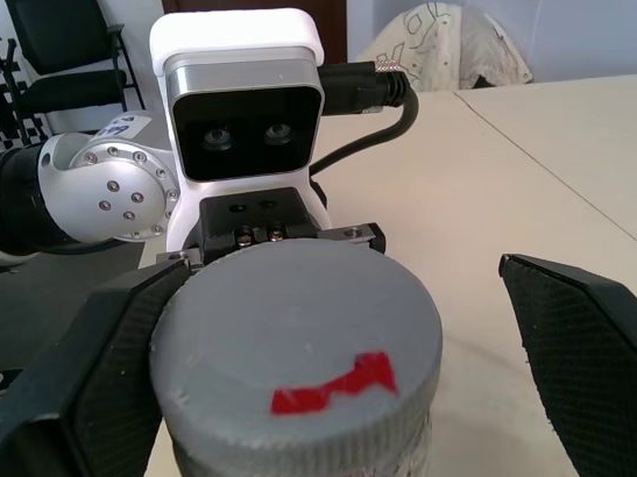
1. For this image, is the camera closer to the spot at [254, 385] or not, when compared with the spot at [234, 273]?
Yes
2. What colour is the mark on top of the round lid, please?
It is red.
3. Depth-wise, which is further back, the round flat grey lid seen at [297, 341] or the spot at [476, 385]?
The spot at [476, 385] is further.
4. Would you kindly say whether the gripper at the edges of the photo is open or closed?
The gripper is open.
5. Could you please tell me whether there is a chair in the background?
Yes, there is.
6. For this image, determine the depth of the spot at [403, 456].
It's about 6.8 centimetres away.
